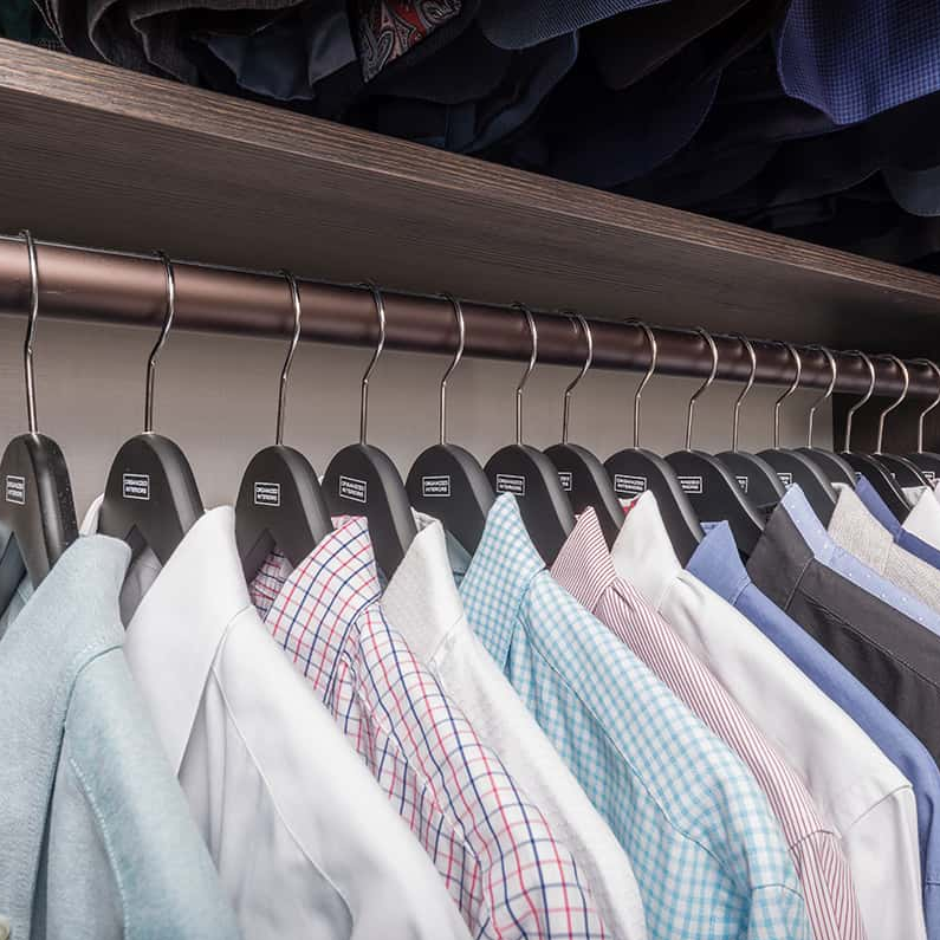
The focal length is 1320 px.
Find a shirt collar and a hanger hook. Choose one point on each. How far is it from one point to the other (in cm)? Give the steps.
Shirt collar: at (185, 626), depth ≈ 51.9 cm
Hanger hook: at (31, 334), depth ≈ 57.6 cm
Offset across the image ≈ 14.6 cm
Depth offset = 57.6 - 51.9 = 5.7 cm
Distance = √(offset across the image² + depth offset²) = √(14.6² + 5.7²) = 15.7 cm
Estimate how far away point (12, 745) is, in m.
0.471
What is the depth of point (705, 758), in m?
0.516
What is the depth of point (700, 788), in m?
0.517
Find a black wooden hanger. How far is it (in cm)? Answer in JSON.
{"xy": [25, 506], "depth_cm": 54.3}
